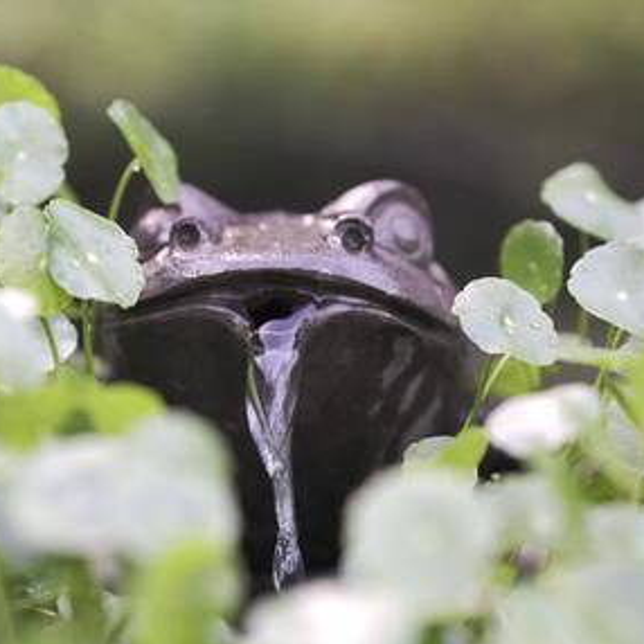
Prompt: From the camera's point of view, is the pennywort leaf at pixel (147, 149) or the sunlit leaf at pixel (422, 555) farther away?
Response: The pennywort leaf.

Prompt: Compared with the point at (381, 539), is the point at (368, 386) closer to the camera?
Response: Nope.

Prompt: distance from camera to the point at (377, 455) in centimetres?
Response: 111.6 cm.

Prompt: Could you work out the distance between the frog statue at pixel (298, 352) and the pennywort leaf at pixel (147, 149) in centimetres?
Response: 11.0 cm.

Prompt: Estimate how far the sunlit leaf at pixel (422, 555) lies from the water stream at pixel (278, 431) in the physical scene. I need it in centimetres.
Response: 40.0 cm.

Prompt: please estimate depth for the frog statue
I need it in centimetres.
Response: 102.6 cm.

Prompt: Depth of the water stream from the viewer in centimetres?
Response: 103.6 cm.

